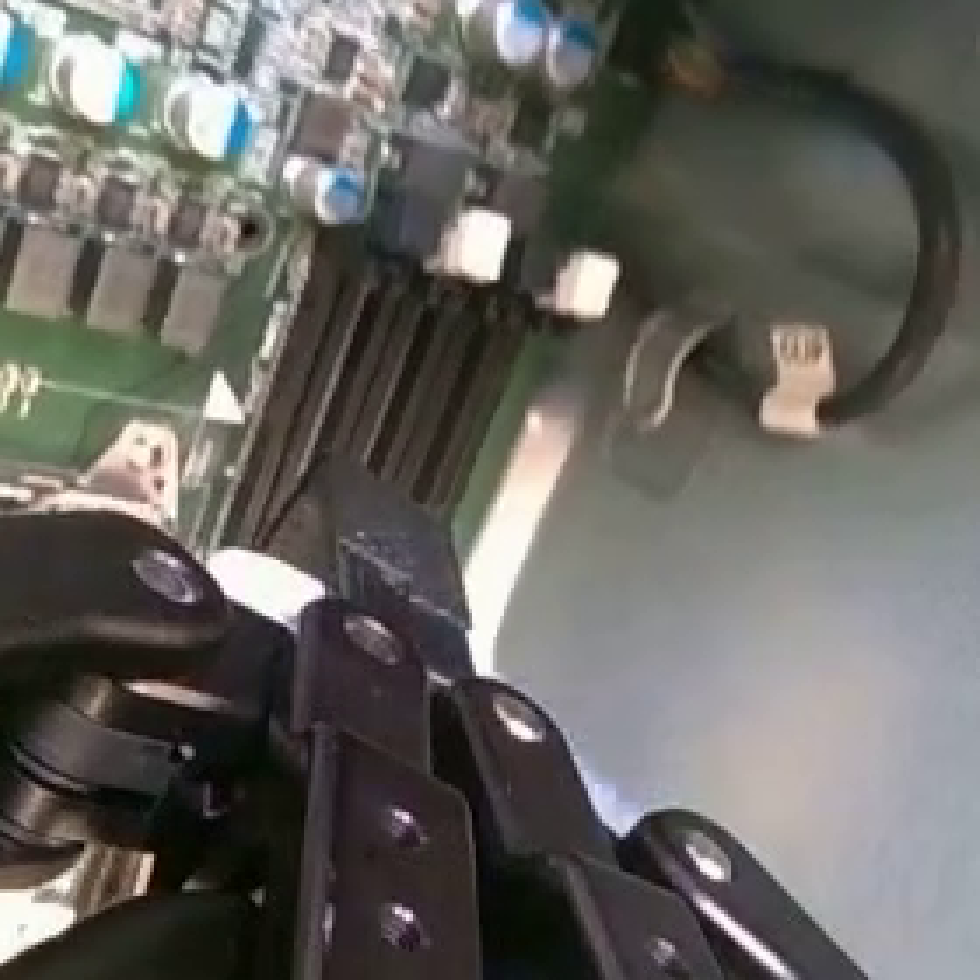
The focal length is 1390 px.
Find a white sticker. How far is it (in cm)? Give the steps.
Position in the image: (803, 351)
Edges: (792, 436), (808, 325)
Size in pixels = sqrt((808 - 792)^2 + (436 - 325)^2) = 112 px
True size: about 1.4 cm
Distance = focal length * true size / size in pixels = 1390 * 1.4 / 112 = 17.4 cm
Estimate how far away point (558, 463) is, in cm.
21.8
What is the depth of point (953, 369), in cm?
16.6
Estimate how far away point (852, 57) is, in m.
0.17
